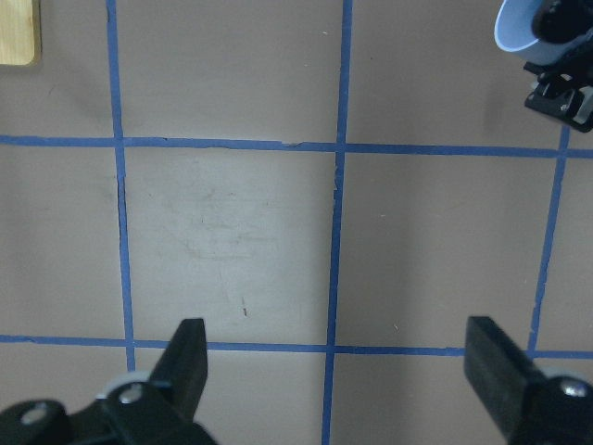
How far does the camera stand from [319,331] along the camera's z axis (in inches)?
20.18

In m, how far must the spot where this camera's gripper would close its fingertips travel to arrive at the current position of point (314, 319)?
0.36

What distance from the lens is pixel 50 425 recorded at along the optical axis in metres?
0.09

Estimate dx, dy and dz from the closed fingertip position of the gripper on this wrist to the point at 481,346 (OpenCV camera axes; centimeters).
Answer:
(4.2, -0.1, -2.8)

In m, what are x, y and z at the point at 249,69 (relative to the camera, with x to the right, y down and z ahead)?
(-0.056, -0.158, 0.450)

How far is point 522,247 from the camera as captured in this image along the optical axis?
490mm

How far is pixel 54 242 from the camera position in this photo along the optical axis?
49.0 centimetres

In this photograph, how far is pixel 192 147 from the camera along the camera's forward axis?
46.7cm

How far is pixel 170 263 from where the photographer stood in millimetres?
495

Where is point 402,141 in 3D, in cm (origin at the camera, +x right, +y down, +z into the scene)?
(10.6, -8.5, 46.5)

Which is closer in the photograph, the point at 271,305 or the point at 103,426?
the point at 103,426

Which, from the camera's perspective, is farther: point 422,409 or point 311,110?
point 422,409

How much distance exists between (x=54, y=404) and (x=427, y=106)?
43.7 cm

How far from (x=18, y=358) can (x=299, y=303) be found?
34.8 centimetres

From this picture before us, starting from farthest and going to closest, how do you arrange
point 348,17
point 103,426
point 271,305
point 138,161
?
point 271,305
point 138,161
point 348,17
point 103,426

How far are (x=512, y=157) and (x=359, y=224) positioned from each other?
0.589 ft

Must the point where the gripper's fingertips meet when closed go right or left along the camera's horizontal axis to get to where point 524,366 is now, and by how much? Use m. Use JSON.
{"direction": "right", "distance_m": 0.045}

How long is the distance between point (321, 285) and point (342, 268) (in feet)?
0.10

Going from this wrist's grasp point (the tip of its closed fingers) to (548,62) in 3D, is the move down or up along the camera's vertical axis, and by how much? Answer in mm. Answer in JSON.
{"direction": "up", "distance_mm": 160}

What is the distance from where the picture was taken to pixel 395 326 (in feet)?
1.68

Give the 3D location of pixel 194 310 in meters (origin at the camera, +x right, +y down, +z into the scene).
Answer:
(-0.129, 0.104, 0.507)

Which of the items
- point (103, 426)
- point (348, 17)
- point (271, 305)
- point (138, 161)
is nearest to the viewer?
point (103, 426)

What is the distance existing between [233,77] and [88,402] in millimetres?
429

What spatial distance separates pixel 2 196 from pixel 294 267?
0.33 metres

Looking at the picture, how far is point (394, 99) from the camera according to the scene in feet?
1.50

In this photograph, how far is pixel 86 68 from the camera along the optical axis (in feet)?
1.48

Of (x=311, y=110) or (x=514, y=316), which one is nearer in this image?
(x=311, y=110)
